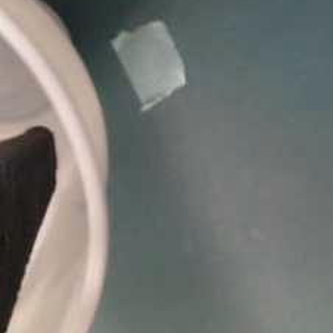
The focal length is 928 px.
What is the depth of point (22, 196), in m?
0.112
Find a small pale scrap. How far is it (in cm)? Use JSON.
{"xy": [149, 65], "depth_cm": 19.2}
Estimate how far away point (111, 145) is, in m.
0.199
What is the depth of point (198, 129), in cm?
19.6
